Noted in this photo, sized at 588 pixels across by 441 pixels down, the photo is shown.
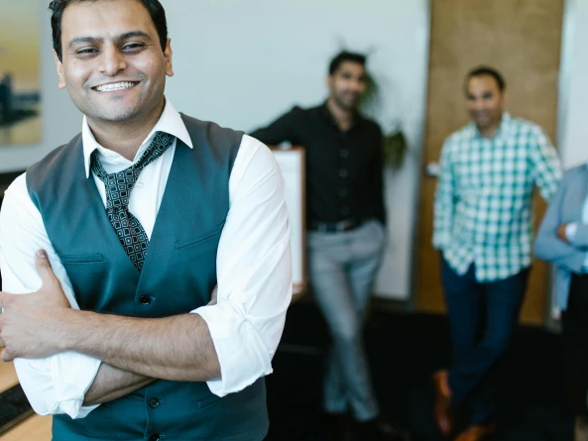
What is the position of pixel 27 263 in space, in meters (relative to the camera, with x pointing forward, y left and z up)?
(1.29, 0.50, -0.08)

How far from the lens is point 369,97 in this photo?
485 cm

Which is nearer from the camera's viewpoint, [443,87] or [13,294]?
[13,294]

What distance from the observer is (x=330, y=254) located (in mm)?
3117

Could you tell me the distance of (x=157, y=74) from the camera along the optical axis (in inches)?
51.0

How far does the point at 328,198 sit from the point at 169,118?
1873mm

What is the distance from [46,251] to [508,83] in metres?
3.95

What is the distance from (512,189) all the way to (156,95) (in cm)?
211

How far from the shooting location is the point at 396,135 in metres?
4.73

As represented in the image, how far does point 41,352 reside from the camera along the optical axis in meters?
1.23

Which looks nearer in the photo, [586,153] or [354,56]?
[354,56]

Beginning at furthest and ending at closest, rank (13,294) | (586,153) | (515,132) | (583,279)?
(586,153) > (515,132) > (583,279) > (13,294)

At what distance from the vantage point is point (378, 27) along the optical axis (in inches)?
189

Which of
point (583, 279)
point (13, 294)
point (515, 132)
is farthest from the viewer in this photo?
point (515, 132)

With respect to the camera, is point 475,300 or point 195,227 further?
point 475,300

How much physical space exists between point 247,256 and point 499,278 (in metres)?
2.03

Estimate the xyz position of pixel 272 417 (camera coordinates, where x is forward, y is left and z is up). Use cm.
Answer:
(340, 11, -97)

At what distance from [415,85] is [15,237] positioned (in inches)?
153

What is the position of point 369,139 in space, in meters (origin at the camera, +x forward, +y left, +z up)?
(3.29, -0.36, 0.39)

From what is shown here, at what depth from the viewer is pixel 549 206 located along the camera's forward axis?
270 centimetres

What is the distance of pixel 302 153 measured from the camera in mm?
3091

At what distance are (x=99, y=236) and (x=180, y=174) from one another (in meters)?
0.19

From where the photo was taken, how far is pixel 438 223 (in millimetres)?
3288
